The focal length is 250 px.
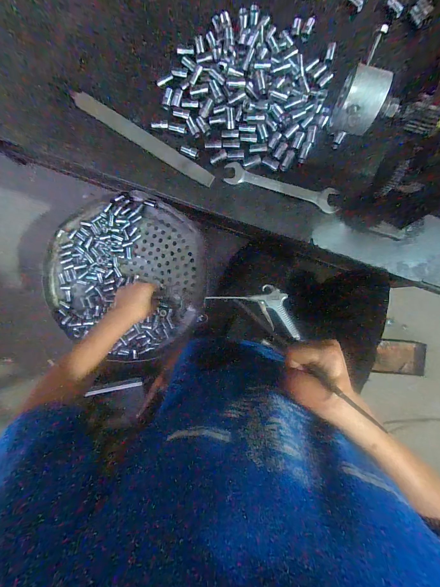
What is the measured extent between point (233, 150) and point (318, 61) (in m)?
0.185

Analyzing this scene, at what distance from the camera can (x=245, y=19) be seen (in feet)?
1.235

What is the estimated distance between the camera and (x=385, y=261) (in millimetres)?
381

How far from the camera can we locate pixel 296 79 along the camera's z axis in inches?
14.62

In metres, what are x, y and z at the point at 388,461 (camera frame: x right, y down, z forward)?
(0.180, 0.179, 0.265)

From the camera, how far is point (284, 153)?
0.374 meters

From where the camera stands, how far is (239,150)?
0.377m

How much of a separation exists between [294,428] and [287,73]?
475mm

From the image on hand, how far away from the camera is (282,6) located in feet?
1.239

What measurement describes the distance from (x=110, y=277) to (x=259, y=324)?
14.89 inches

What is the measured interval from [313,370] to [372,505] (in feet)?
0.382

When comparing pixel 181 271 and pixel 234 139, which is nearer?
pixel 234 139

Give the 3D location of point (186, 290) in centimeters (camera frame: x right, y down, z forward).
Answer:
(-8.0, -0.8, 59.2)

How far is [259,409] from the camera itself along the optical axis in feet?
0.919

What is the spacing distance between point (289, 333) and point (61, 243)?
0.571 m

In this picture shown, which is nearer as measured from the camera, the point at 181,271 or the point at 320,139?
the point at 320,139

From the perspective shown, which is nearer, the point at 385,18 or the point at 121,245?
the point at 385,18

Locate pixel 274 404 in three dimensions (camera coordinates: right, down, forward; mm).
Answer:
(63, 128, 285)

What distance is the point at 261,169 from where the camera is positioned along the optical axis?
378mm

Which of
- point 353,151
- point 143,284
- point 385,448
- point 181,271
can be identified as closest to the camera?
point 385,448

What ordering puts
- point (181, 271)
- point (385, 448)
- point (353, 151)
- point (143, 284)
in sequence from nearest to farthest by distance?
point (385, 448), point (353, 151), point (143, 284), point (181, 271)

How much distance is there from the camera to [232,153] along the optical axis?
1.236 ft

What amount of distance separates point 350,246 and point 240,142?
234 millimetres
